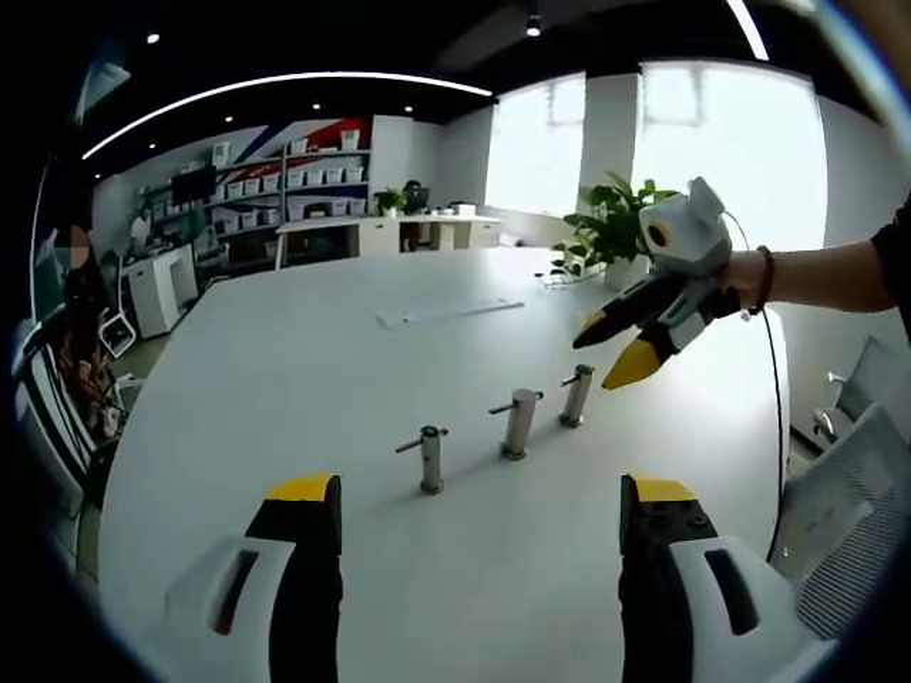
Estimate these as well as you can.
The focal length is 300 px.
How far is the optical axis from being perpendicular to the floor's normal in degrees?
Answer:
27 deg
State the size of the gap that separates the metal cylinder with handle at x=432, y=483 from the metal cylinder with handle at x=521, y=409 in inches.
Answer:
1.7 inches
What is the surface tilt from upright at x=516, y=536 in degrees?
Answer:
90 deg
